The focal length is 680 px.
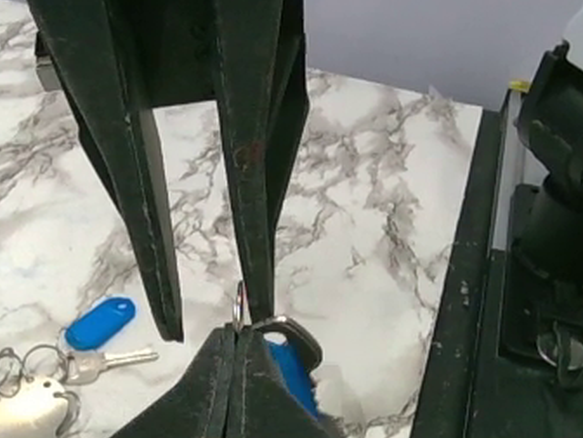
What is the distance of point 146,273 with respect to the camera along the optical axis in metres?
0.155

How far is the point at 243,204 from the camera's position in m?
0.153

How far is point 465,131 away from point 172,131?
269mm

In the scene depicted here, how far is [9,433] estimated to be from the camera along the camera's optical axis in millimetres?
318

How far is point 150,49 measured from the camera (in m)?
0.186

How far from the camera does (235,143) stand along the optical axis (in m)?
0.150

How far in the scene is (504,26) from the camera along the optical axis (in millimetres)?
696

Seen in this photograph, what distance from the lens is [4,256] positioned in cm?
42.6

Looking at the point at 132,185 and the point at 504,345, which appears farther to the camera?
the point at 504,345

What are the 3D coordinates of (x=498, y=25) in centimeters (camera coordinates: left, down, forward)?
(-20.6, -19.2, 69.6)

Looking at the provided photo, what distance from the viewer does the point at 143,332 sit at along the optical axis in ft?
1.266

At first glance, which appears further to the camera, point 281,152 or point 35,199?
point 35,199

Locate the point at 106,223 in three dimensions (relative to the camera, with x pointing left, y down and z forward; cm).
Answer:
(12.8, 0.3, 46.5)

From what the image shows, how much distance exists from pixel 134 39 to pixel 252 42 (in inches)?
1.91

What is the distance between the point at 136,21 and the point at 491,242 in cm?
37.9

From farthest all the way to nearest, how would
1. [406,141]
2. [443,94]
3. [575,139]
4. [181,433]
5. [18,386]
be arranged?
[443,94], [406,141], [575,139], [18,386], [181,433]

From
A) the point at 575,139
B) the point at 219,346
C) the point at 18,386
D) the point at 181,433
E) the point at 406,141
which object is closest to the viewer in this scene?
the point at 181,433

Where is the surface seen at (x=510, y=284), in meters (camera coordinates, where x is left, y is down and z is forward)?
(-0.144, 0.043, 0.449)

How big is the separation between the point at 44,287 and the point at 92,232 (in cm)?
6.1

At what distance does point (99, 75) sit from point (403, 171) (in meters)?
0.442

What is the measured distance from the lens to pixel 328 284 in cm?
44.1

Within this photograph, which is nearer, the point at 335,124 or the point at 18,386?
the point at 18,386

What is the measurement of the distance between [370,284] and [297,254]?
2.11 inches
